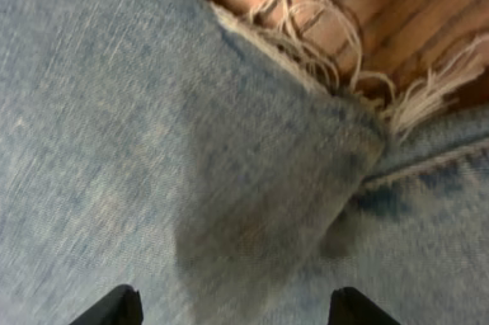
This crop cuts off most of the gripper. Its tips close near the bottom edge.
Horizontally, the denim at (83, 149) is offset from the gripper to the left.
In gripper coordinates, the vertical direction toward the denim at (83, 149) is up.
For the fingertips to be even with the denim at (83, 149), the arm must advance 3.5 centimetres.
